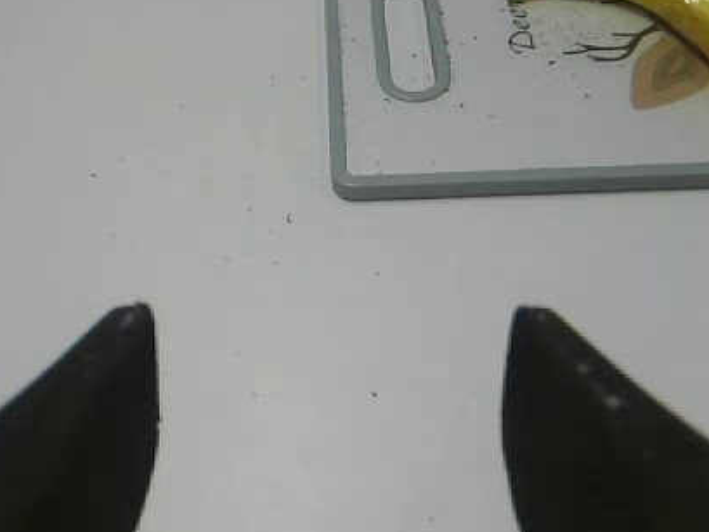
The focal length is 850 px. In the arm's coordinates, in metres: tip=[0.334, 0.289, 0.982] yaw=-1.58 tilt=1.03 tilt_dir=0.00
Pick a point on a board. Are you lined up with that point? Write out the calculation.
Board: at (449, 162)
Where the gripper would land if lowered straight down: below the picture
Gap right in the picture ≈ 0.060 m
Gap up in the picture ≈ 0.210 m
Picture right, in the arm's axes = (cos(yaw), sin(yaw)) = (cos(-1.58), sin(-1.58)) = (-0.009, -1.000)
Picture up, in the arm's axes = (-sin(yaw), cos(yaw)) = (1.000, -0.009)
Move = gap right × picture right + gap up × picture up = 0.060 × (-0.009, -1.000) + 0.210 × (1.000, -0.009) = (0.209, -0.062) m
New position = tip + move = (0.334, 0.289) + (0.209, -0.062) = (0.543, 0.227) m
Distance to move = √(0.209² + (-0.062)²) = 0.218 m
Lined up (within 0.02 m)? 0.218 ≥ 0.02, so no
